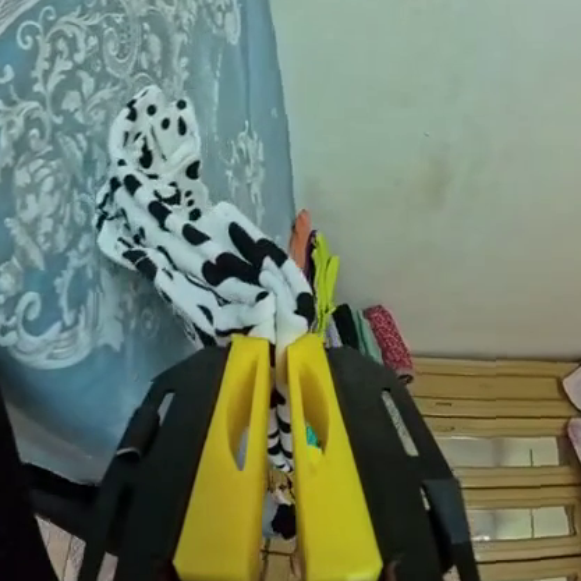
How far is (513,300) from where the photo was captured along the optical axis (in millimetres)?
2086

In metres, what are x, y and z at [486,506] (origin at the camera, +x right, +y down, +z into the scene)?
(1.239, 1.283, 2.007)

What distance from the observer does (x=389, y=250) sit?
191.3 centimetres

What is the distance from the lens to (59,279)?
0.307m

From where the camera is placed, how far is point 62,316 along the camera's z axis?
0.310 meters

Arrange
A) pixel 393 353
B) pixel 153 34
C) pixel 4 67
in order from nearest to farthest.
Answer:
1. pixel 4 67
2. pixel 153 34
3. pixel 393 353

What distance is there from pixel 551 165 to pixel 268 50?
1.169 metres

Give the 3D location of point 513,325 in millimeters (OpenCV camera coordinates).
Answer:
(1421, 181, 2276)

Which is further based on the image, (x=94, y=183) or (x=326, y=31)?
(x=326, y=31)

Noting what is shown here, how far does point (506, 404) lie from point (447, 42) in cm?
218.9

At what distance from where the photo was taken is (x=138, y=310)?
1.510 ft

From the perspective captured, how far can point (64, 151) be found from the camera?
31.8 cm

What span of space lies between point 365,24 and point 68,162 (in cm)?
114.8

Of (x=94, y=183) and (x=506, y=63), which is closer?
(x=94, y=183)

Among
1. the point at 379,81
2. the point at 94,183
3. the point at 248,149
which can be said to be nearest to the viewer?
the point at 94,183

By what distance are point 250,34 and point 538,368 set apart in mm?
2710

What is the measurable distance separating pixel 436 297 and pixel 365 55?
54.99 inches

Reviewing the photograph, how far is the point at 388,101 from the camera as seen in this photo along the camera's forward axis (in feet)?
4.299

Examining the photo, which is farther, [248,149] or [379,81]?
[379,81]

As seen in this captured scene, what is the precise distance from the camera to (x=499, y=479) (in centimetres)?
209.3

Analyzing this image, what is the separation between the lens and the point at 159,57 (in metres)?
0.490

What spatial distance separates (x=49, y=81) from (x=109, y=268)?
0.660 feet

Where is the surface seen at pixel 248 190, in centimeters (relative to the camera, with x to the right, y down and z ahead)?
(-10.5, -25.9, 99.5)
